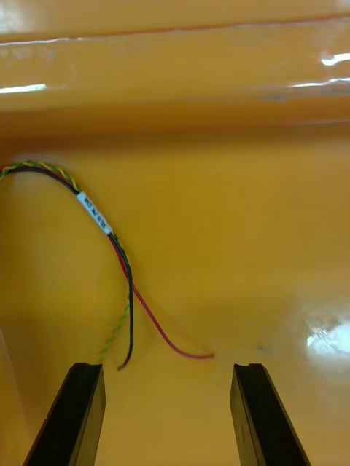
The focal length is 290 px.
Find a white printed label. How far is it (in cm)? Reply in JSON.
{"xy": [82, 198], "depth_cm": 14.4}
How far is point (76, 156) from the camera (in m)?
0.138
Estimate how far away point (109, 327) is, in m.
0.167
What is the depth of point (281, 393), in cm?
17.9
